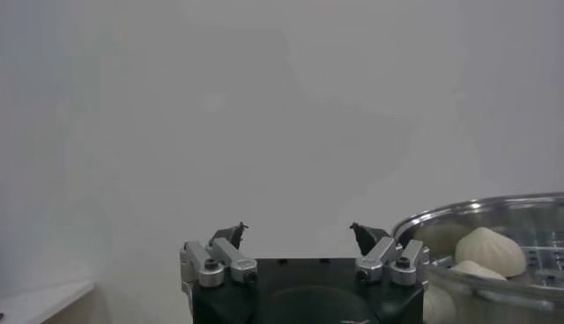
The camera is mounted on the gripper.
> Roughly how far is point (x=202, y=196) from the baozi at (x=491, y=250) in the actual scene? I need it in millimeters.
That's roughly 510 millimeters.
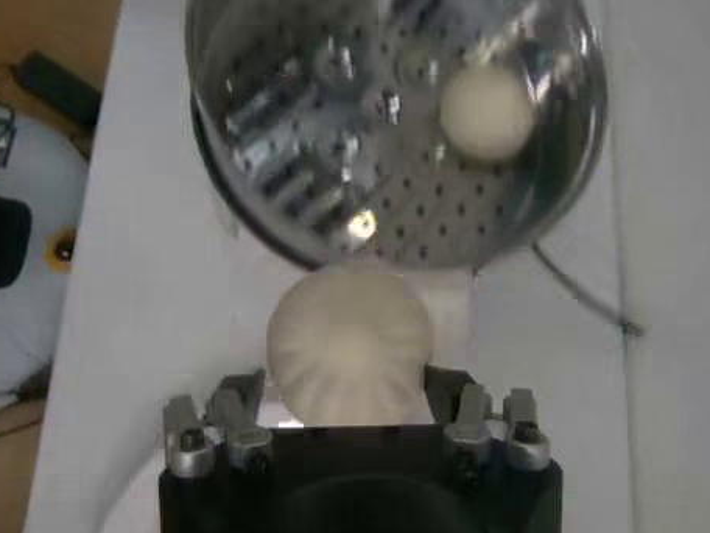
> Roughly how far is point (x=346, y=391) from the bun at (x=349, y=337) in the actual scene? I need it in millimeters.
That's roughly 24 millimeters.
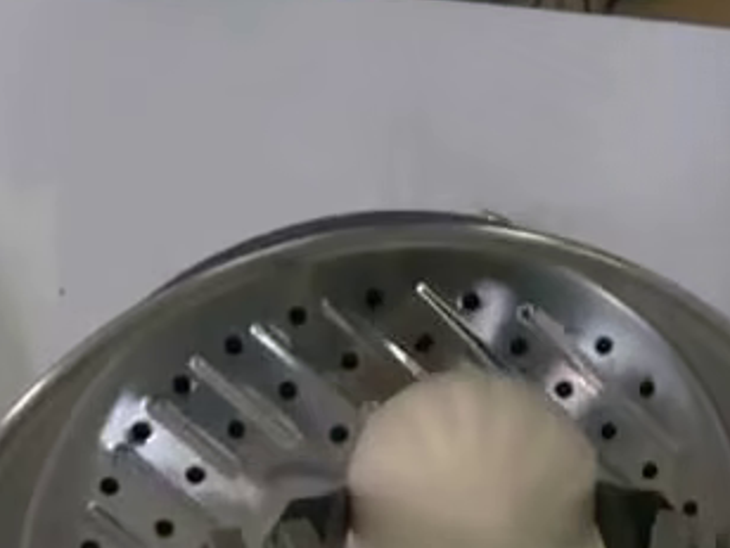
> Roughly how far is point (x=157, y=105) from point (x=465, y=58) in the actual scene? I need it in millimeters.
That's roughly 160 millimeters.
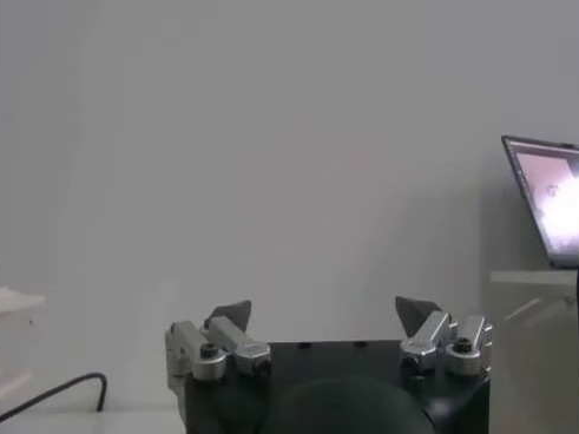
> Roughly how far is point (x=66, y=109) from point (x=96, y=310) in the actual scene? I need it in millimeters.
That's roughly 316 millimeters.
